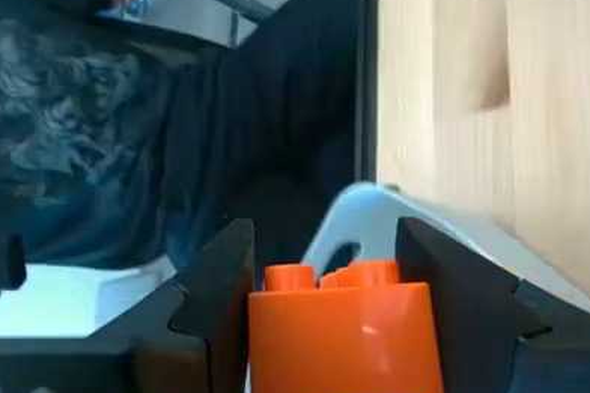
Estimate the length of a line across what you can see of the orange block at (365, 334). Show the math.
Physical span ~ 3.1 cm
Edge pixels: (251, 340), (435, 331)
Apparent span = sqrt((435 - 251)**2 + (340 - 331)**2) = 184 px
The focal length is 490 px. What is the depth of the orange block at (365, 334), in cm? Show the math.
Distance = focal length * physical span / apparent span = 490 * 3.1 / 184 = 8.3 cm
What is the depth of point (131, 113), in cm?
62.8
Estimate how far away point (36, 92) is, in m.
0.58
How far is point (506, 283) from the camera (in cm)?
7.2
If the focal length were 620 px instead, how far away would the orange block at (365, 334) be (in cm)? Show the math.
Distance = focal length * physical span / apparent span = 620 * 3.1 / 184 = 10.4 cm
